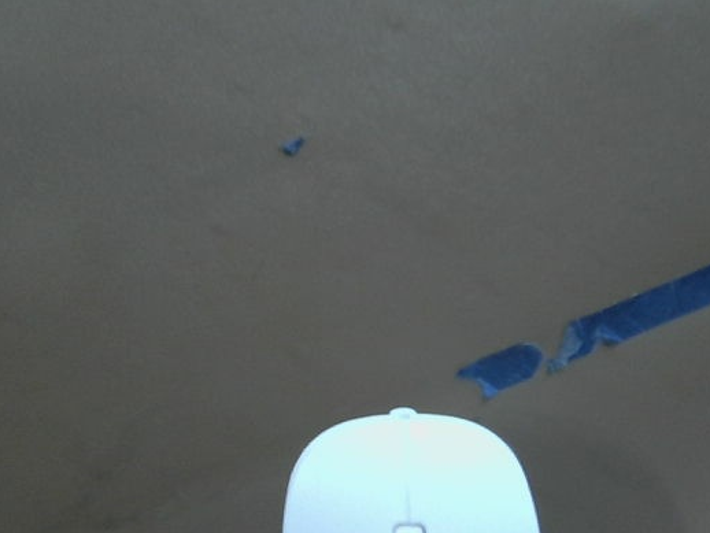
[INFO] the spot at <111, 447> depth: 17 centimetres
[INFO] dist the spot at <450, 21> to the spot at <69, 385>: 14 centimetres
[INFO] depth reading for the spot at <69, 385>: 17 centimetres
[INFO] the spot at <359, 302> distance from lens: 17 centimetres
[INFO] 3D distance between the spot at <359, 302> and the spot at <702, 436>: 10 centimetres
